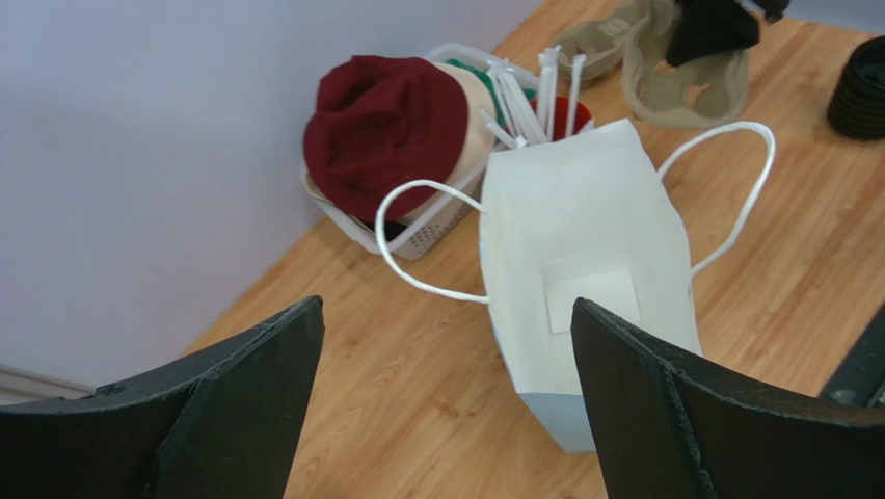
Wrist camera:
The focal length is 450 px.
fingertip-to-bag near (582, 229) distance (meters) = 0.373
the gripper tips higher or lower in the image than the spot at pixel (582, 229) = lower
